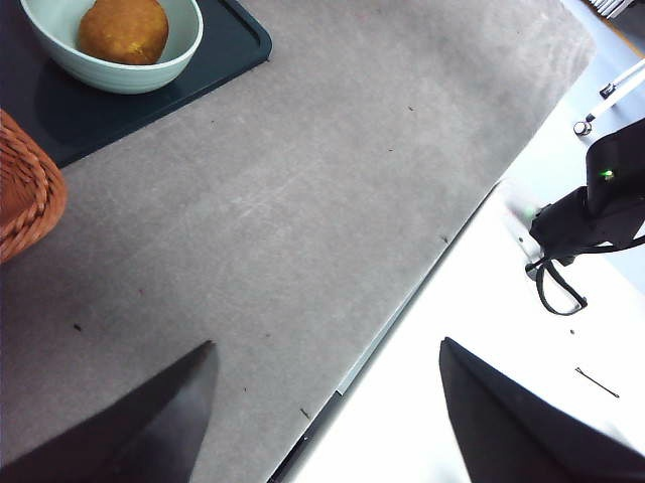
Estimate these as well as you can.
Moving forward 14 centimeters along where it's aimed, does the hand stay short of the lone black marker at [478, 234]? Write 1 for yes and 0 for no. Not in the image
